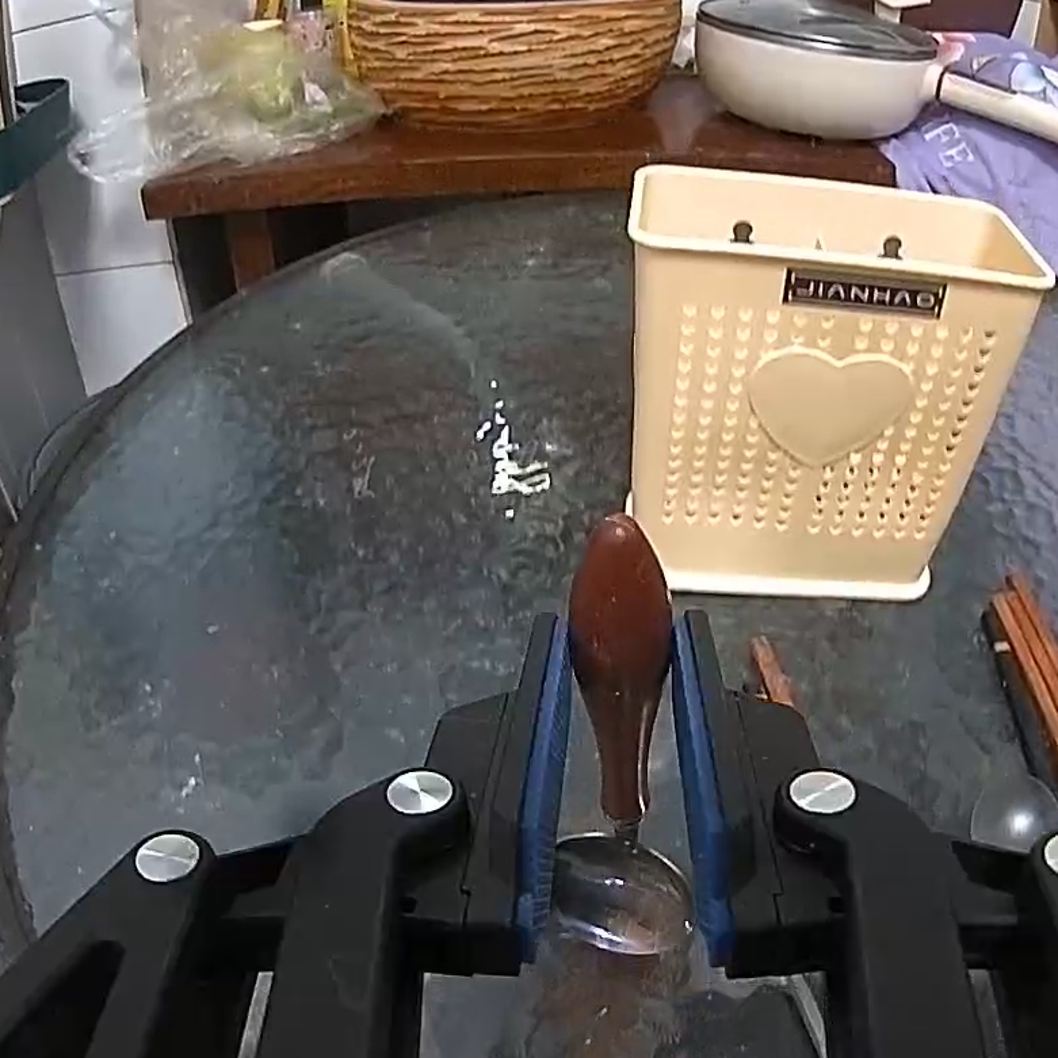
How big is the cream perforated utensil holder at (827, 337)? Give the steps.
True span ≈ 16.8 cm
Opposite edges: (810, 595), (847, 185)
Span in the image = √((847 − 810)² + (595 − 185)²) = 412 px
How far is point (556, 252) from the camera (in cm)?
60.2
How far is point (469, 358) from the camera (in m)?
0.48
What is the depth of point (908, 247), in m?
0.31
